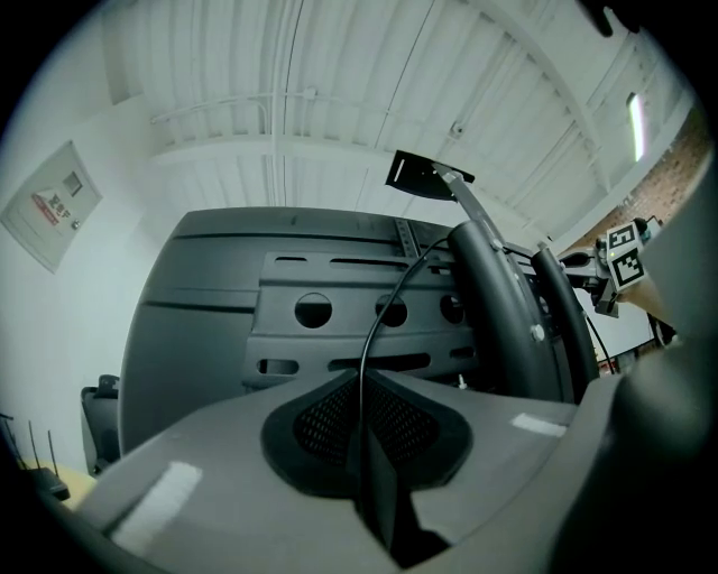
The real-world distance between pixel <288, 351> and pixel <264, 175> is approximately 1760 mm.
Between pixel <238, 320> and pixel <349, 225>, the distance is 249 mm.
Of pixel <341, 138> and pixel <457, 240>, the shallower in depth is pixel <457, 240>.
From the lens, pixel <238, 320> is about 191 mm away.
